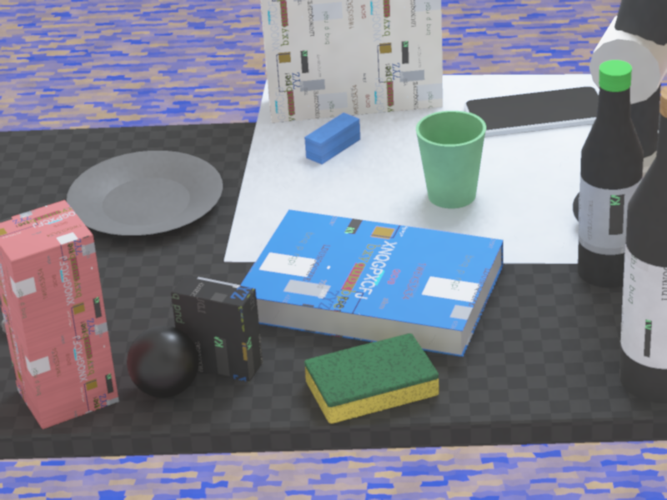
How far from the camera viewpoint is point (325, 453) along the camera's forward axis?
2774 mm

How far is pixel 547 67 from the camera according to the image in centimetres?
374.2

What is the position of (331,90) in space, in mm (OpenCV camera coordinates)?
(-2, -183, 2062)

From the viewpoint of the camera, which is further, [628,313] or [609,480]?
[609,480]

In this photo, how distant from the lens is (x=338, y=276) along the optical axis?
1766 millimetres

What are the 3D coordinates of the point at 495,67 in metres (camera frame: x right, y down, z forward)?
(0.338, -0.380, 3.751)

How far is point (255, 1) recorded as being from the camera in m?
4.065

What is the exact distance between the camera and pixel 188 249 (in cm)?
187.6

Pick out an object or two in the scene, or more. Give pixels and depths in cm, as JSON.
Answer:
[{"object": "book", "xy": [375, 280], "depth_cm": 175.7}, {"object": "sponge", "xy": [371, 377], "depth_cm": 164.3}]

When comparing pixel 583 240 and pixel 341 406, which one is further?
pixel 583 240

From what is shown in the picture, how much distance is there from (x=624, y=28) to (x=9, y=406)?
719 millimetres

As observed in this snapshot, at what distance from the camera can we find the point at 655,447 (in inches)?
108.06

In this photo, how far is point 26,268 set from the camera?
155.1cm

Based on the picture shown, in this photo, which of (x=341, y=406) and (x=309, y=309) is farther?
(x=309, y=309)

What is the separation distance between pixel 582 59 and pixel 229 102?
0.743m

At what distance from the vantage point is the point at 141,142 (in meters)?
2.061

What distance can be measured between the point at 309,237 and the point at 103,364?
286 mm

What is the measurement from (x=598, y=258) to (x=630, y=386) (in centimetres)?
17.0
